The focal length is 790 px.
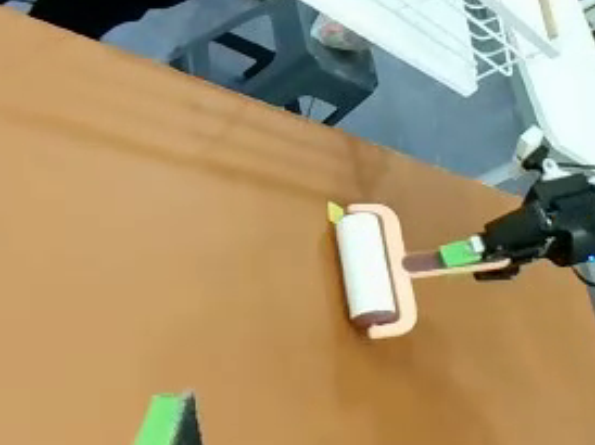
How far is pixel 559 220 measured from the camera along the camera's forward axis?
732 mm

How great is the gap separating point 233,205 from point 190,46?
4.158 ft

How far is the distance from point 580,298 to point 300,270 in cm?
68.6

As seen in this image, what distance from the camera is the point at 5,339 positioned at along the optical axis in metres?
0.47

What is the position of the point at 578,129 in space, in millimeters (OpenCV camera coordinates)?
(626, -208, 1673)

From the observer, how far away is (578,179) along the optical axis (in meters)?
0.76

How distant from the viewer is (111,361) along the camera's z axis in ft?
1.72

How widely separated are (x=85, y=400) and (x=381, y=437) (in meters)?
0.31

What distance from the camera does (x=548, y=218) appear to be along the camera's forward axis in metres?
0.73

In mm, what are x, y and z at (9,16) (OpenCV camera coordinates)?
(-227, -156, 572)

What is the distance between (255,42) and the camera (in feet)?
6.83

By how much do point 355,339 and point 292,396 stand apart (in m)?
0.11

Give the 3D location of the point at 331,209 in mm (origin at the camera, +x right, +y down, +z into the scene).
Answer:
(33, -13, 788)

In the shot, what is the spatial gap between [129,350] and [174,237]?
112 mm

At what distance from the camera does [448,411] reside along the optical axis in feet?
2.62

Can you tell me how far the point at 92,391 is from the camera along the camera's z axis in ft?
1.65

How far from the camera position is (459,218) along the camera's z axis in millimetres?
1006
